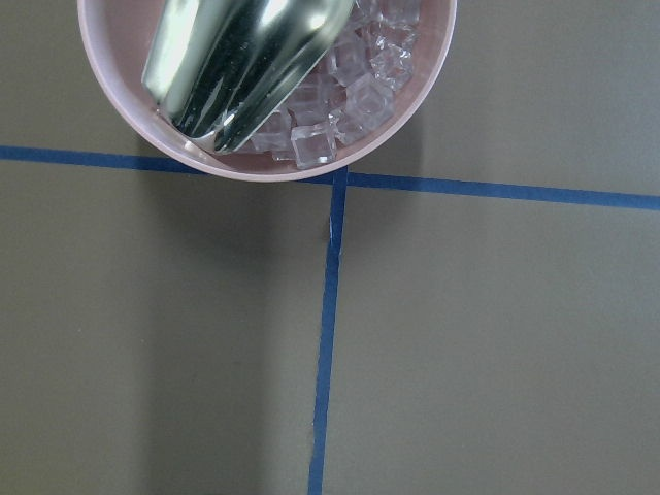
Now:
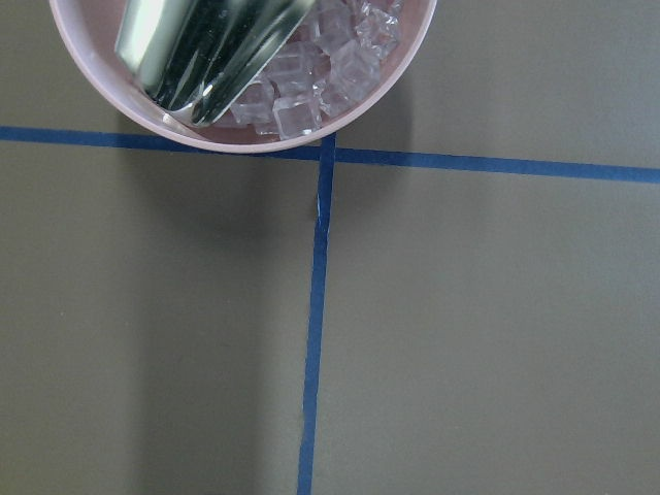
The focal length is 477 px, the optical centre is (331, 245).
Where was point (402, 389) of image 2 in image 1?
[411, 408]
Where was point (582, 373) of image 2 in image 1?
[586, 395]
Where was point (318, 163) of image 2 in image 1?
[331, 187]
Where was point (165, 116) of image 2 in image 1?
[187, 143]
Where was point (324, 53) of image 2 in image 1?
[339, 83]
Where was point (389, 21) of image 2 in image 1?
[403, 55]
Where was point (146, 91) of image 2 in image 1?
[171, 119]
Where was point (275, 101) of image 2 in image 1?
[293, 130]
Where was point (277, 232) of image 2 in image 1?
[291, 253]
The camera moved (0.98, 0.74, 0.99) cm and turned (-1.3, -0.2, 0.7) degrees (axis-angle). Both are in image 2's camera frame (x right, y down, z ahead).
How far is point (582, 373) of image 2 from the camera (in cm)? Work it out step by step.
Same point in image 1: (586, 395)
Lens distortion: small
Without the rotation = (586, 395) rotated by (1.3, 0.2, -0.7) degrees = (588, 380)
Shift in y = 380 - 373 = 7 px, too small to triangulate
Depth: about 33.8 cm
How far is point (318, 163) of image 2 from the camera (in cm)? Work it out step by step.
Same point in image 1: (331, 187)
Lens distortion: small
Without the rotation = (331, 187) rotated by (1.3, 0.2, -0.7) degrees = (332, 176)
Shift in x = 332 - 318 = 14 px
Pixels from centre = 332 - 331 = 1 px
Depth = (focal length * move right - pixels from centre * move ahead) / shift = (477 * 0.98 - 1 * 0.99) / 14 = (467.46 - 0.99) / 14 = 466.47 / 14 = 33.3 cm
